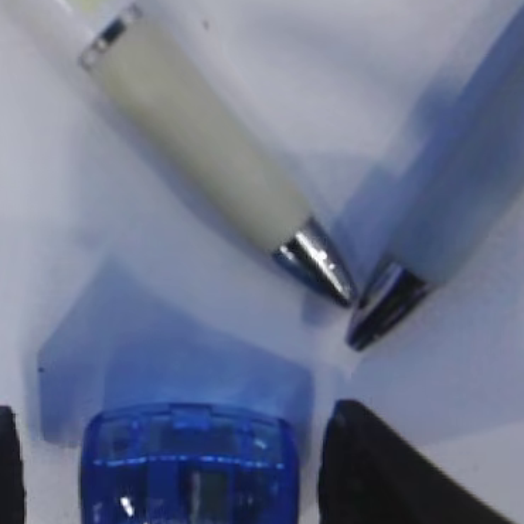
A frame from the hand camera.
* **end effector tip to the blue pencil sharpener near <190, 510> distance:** 15 millimetres.
